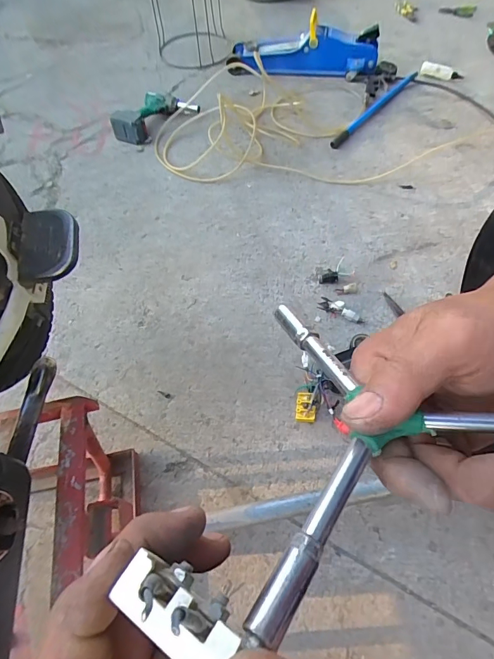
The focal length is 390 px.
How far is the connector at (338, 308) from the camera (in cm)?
86.2
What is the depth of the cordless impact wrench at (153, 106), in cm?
128.6
